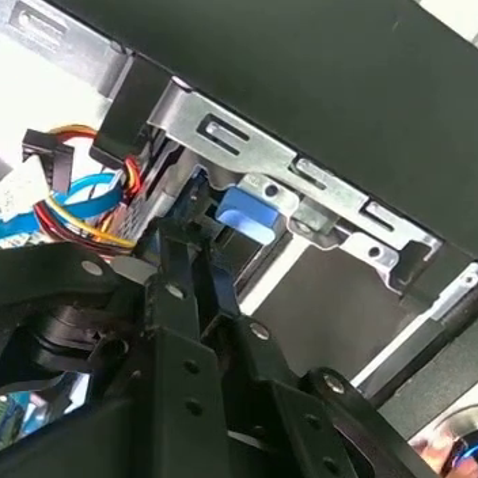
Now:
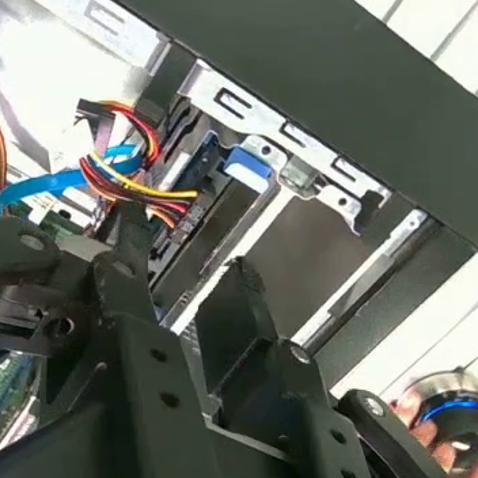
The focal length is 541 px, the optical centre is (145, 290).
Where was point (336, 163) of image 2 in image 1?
[366, 208]
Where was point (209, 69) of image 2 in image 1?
[189, 90]
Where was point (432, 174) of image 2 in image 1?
out of view
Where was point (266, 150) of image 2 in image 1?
[272, 189]
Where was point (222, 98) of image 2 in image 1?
[208, 128]
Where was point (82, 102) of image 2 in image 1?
[30, 134]
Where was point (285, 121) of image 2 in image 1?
[296, 156]
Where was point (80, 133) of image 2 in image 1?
[31, 172]
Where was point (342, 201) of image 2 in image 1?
[374, 251]
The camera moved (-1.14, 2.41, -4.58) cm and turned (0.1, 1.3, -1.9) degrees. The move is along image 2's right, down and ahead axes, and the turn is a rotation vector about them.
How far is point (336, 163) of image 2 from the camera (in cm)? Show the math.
Same point in image 1: (366, 208)
Lens distortion: small
With the camera's turn undone = (366, 208) rotated by (-0.1, -1.3, 1.9) degrees = (354, 217)
Disparity in y = 217 - 163 = 54 px
Pixels from centre = 217 - 290 = -73 px
Depth = (focal length * move down - pixels from centre * move ahead) / disparity = (541 * 2.41 - (-73) * (-4.58)) / 54 = (1303.81 - 334.34) / 54 = 969.47 / 54 = 18.0 cm
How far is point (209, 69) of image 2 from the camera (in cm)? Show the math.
Same point in image 1: (189, 90)
Lens distortion: small
With the camera's turn undone = (189, 90) rotated by (-0.1, -1.3, 1.9) degrees = (183, 93)
Disparity in x = 183 - 209 = -26 px
Pixels from centre = 183 - 145 = 38 px
Depth = (focal length * move right - pixels from centre * move ahead) / disparity = (541 * (-1.14) - 38 * (-4.58)) / (-26) = (-616.74 - (-174.04)) / (-26) = -442.7 / (-26) = 17.0 cm
